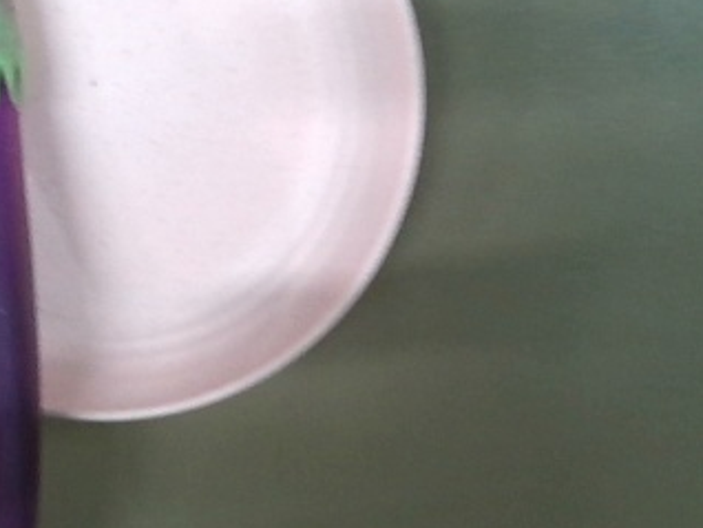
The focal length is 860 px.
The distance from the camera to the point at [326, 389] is 0.310 meters.
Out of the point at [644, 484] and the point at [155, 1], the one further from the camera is the point at [644, 484].
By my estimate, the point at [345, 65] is 0.269 meters from the camera.
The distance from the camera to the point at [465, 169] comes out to 0.295 meters.
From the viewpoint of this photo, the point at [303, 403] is 0.310 meters away.
